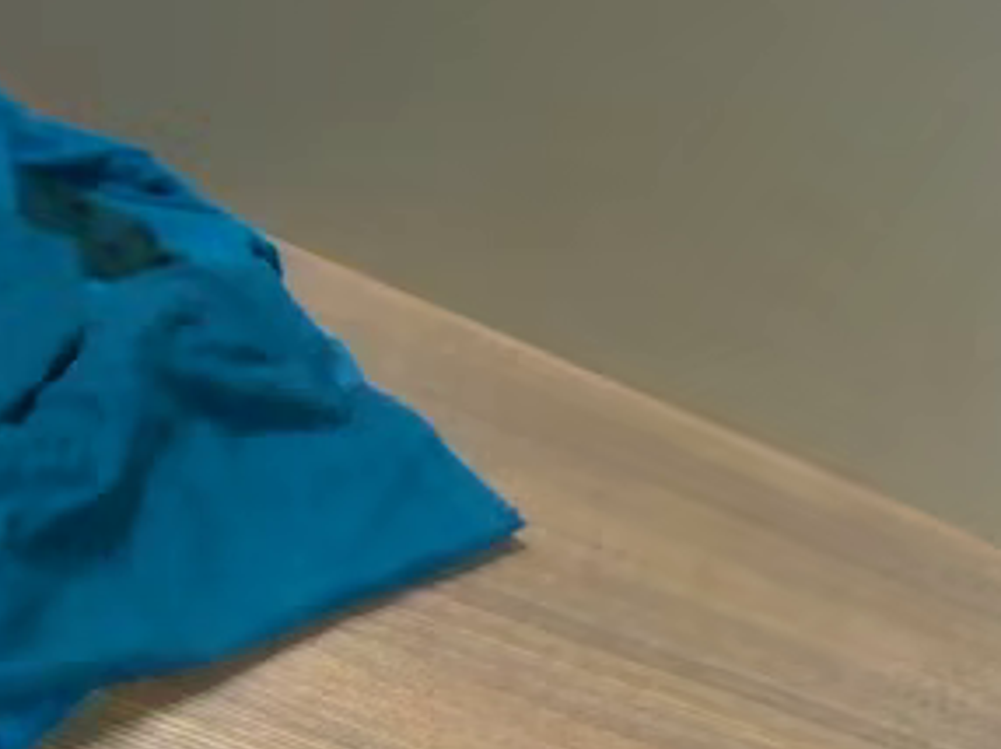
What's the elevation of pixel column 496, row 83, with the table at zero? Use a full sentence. Measured up from the table, pixel column 496, row 83 is at 0.119 m.
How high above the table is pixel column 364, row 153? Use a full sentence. Relative to the table, the height of pixel column 364, row 153 is 0.060 m.
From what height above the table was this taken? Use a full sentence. The camera is 0.244 m above the table.
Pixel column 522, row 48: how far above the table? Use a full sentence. Relative to the table, the height of pixel column 522, row 48 is 0.140 m.
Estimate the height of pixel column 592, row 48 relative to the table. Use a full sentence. Measured up from the table, pixel column 592, row 48 is at 0.153 m.
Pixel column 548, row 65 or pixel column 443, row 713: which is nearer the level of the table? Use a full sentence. Of pixel column 548, row 65 and pixel column 443, row 713, pixel column 443, row 713 is lower.
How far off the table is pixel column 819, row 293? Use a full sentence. Relative to the table, the height of pixel column 819, row 293 is 0.091 m.
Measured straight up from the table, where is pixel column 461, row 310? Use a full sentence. Measured up from the table, pixel column 461, row 310 is at 0.000 m.
